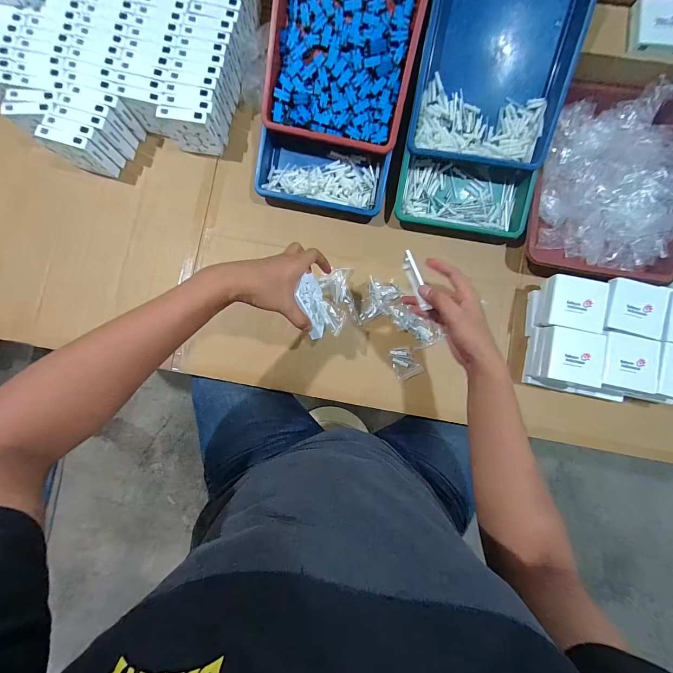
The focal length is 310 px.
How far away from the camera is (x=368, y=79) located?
0.517 m

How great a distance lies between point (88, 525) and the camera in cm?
121.2

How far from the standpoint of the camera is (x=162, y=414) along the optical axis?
4.098ft

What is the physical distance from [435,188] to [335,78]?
0.252 m

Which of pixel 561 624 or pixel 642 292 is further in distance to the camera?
pixel 642 292

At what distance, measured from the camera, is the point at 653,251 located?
0.529 m

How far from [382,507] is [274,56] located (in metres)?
0.677

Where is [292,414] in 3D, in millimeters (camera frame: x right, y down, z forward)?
(-84, 150, 595)

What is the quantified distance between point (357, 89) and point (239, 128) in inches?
9.49

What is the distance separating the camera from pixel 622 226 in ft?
1.758

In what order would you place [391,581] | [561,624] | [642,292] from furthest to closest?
1. [642,292]
2. [561,624]
3. [391,581]

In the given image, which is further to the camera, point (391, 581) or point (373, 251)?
point (373, 251)

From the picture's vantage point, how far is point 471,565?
0.852ft

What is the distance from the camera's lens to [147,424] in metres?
1.251

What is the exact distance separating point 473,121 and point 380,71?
0.178 meters

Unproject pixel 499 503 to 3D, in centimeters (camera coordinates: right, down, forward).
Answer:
(20.2, 20.8, 38.3)

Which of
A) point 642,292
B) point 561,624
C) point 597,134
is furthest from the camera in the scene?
point 597,134

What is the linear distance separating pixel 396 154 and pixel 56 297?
0.676 meters

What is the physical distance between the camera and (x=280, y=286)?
0.393 m

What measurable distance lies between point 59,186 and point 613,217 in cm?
101.1

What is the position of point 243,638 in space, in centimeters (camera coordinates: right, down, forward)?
(-5.2, 16.7, 17.1)

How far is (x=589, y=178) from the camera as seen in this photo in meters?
0.539

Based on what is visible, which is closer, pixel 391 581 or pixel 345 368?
pixel 391 581
